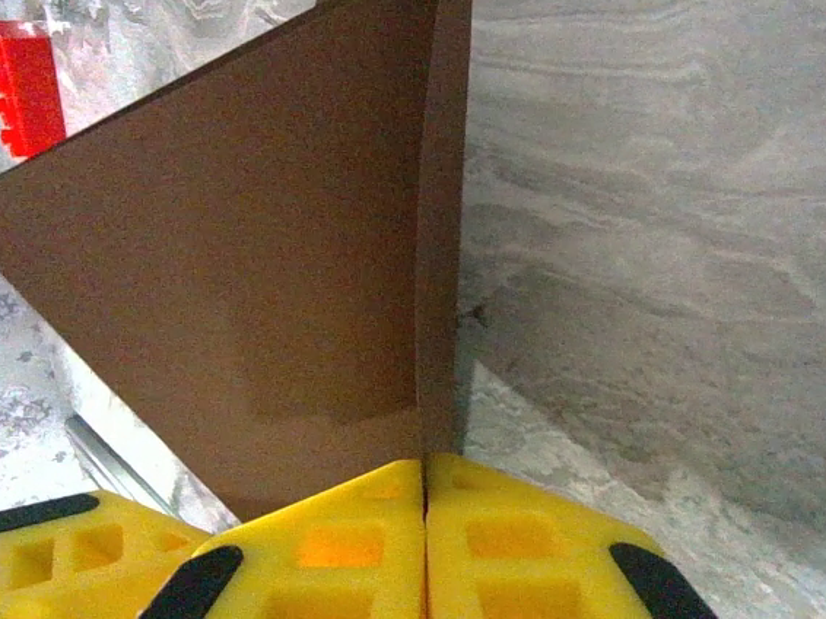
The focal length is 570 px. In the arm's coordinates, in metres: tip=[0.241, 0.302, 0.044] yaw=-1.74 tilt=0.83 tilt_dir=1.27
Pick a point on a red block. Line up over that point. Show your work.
Red block: pixel (18, 79)
Where the gripper would land: (531, 416)
Offset right in the picture ≈ -0.277 m
Offset up in the picture ≈ 0.063 m
Picture right, in the arm's axes = (cos(yaw), sin(yaw)) = (cos(-1.74), sin(-1.74)) = (-0.168, -0.986)
Picture up, in the arm's axes = (-sin(yaw), cos(yaw)) = (0.986, -0.168)
Move = offset right * picture right + offset up * picture up = -0.277 * (-0.168, -0.986) + 0.063 * (0.986, -0.168) = (0.109, 0.263) m
New position = tip + move = (0.241, 0.302) + (0.109, 0.263) = (0.350, 0.565) m
Length of the move = sqrt(0.109^2 + 0.263^2) = 0.285 m
Lined up before moving (within 0.02 m)? 0.285 >= 0.02, so no
